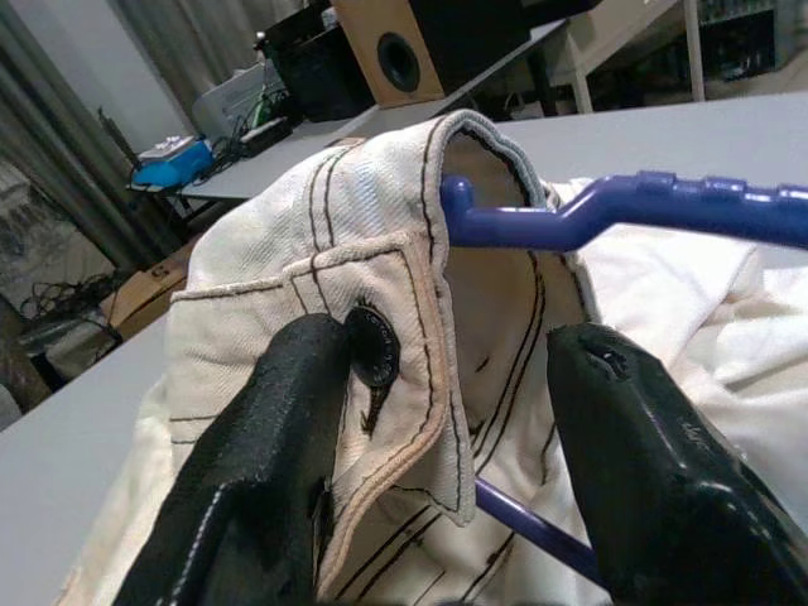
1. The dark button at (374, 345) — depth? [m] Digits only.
0.096
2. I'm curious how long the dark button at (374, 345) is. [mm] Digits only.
15
